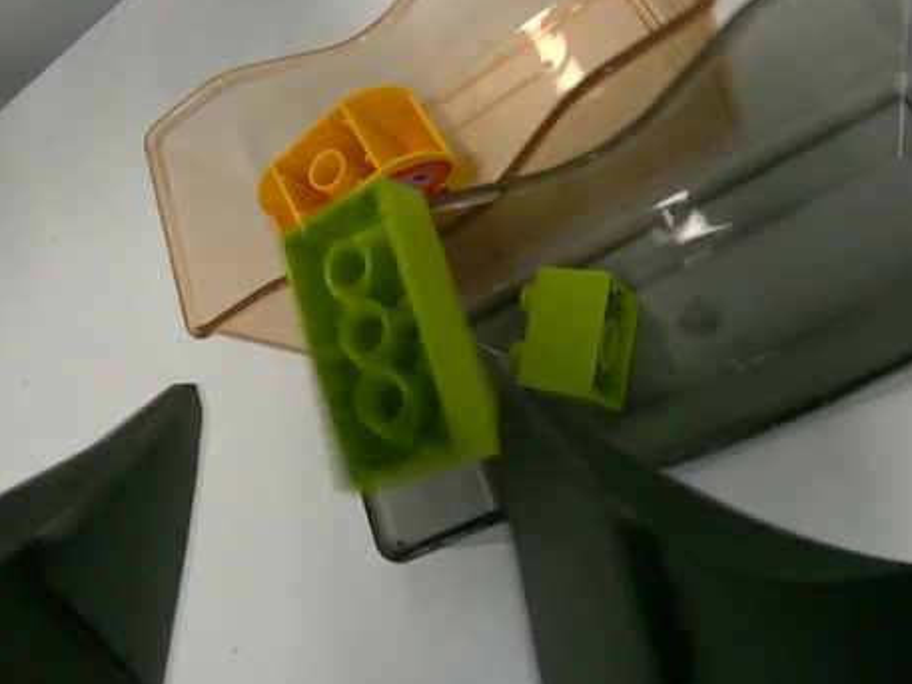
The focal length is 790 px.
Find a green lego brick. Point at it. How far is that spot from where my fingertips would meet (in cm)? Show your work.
Where the fingertips would meet: pixel (349, 403), depth ≈ 14.9 cm
Green lego brick: pixel (573, 353), depth ≈ 19.4 cm
Forward = object depth − fingertip depth = 19.4 − 14.9 = 4.5 cm
Right of the fingertips ≈ 5.5 cm
Down from the fingertips ≈ -0.5 cm
Straight-line distance = √(forward² + right² + down²) = √(4.5² + 5.5² + (-0.5)²) = 7.1 cm
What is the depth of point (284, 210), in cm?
25.5
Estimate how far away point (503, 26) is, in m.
0.268
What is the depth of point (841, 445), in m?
0.187
